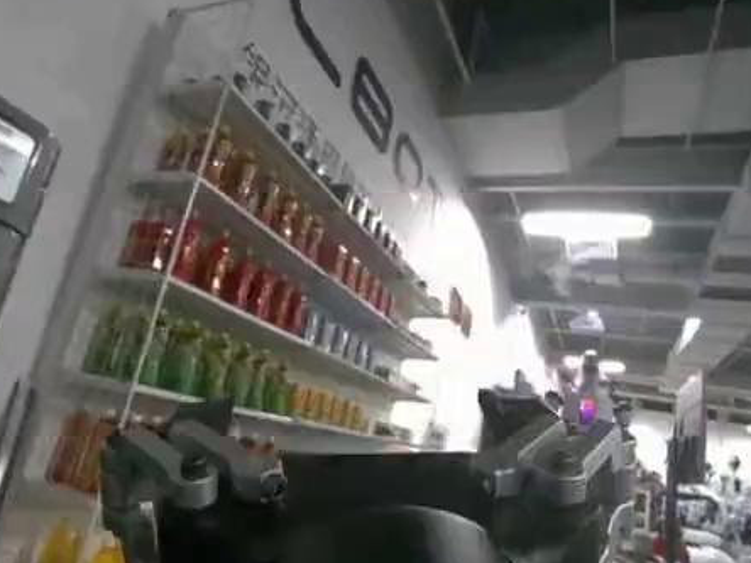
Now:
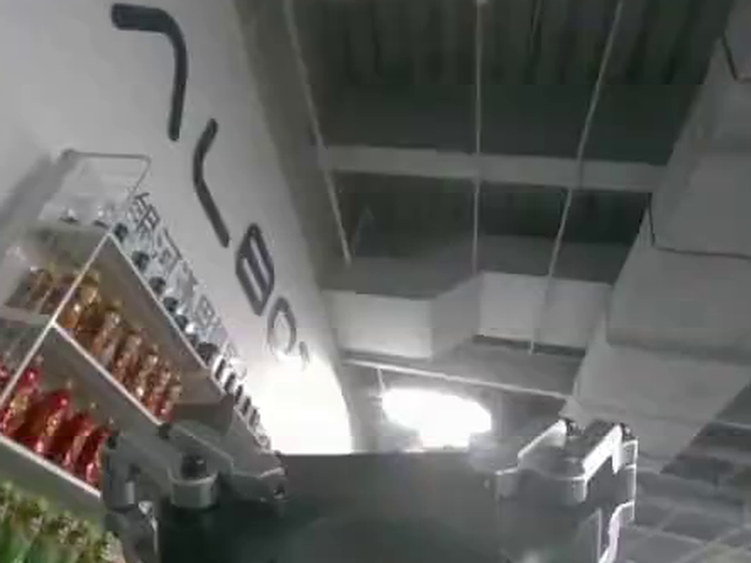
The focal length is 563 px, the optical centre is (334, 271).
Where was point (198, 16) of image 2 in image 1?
out of view
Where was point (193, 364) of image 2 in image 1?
[331, 204]
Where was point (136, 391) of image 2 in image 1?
[284, 234]
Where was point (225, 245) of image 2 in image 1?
[338, 85]
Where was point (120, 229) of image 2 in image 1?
[239, 79]
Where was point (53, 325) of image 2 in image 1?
[201, 181]
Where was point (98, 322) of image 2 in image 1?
[238, 174]
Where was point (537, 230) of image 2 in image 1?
[691, 0]
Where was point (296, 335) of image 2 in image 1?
[423, 169]
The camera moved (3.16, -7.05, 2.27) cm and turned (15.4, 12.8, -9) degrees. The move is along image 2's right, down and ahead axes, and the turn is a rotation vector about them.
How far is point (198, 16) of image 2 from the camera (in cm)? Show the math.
Same point in image 1: out of view, so can't triangulate
Depth ≈ 272.6 cm
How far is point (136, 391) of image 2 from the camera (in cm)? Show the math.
Same point in image 1: (284, 234)
Lens distortion: small
Corrected for the turn = (284, 234) rotated by (-15.4, -12.8, 9) degrees = (145, 370)
Disparity in y = 370 - 391 = -21 px
Pixels from centre = 370 - 271 = 99 px
Depth = (focal length · move down - pixels from centre · move ahead) / disparity = (563 · (-7.05) - 99 · 2.27) / (-21) = (-3969.15 - 224.73) / (-21) = -4193.88 / (-21) = 199.7 cm
